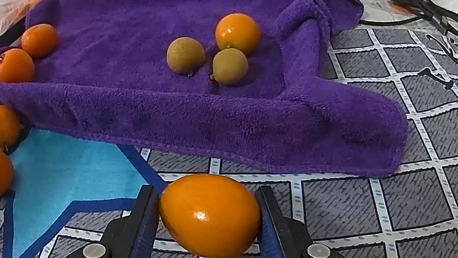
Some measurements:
If a sonar at the camera pinged, whose echo would come back last, the small orange fruit at (209, 213) or the smooth oval kumquat-like orange fruit at (237, 30)? The smooth oval kumquat-like orange fruit
Picture a shutter sliding up over the image from the bottom. Which gets covered first: the smooth oval kumquat-like orange fruit at (237, 30) or the small orange fruit at (209, 213)? The small orange fruit
